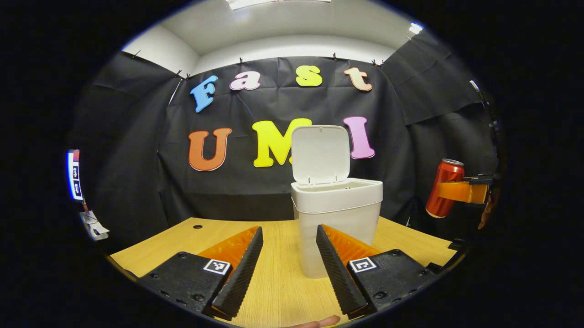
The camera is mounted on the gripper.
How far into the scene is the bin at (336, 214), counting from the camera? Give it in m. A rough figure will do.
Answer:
0.23 m
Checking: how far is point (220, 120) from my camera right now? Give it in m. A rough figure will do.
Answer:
0.75 m
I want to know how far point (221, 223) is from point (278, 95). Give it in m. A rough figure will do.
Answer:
0.89 m
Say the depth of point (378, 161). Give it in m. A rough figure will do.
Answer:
0.74 m
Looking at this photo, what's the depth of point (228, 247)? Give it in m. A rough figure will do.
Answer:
0.10 m
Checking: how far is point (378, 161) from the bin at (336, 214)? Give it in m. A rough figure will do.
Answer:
0.69 m
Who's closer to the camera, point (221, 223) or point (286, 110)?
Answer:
Point (221, 223)
